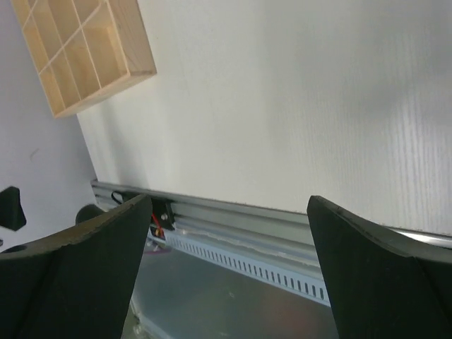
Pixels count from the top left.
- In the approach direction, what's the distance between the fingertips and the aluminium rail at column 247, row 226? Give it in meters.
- 0.126 m or so.
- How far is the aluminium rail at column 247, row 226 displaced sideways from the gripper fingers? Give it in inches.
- It's 1.2 in to the right.
